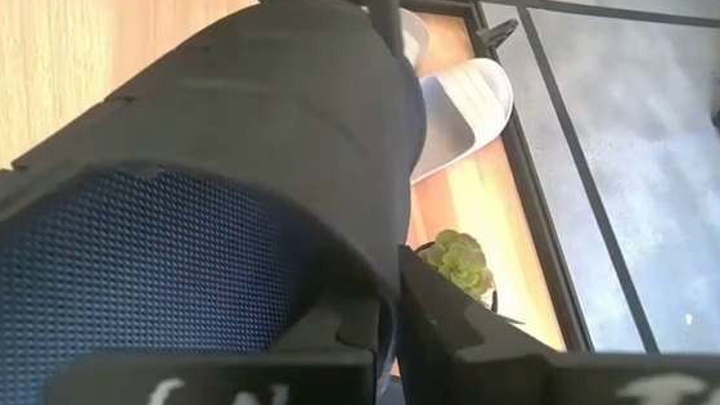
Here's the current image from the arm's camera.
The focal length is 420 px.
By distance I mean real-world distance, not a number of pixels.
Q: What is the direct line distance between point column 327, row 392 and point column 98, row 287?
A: 7.0 centimetres
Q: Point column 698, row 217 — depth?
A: 209.9 centimetres
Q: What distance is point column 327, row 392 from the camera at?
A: 3.6 centimetres
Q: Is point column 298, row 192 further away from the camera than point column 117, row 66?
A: no
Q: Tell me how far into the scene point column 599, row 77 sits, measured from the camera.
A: 217.3 centimetres
